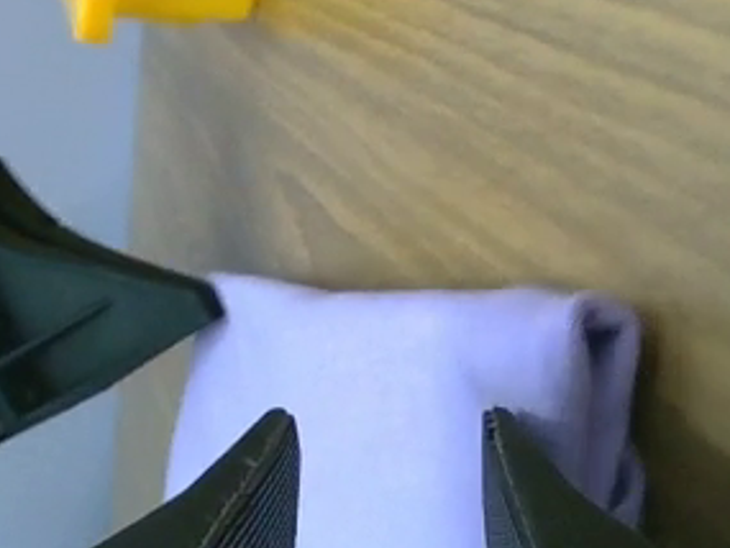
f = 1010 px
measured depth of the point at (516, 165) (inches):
7.3
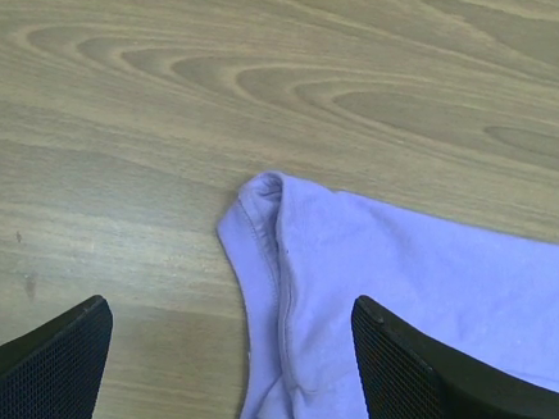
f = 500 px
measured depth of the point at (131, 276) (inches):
10.0
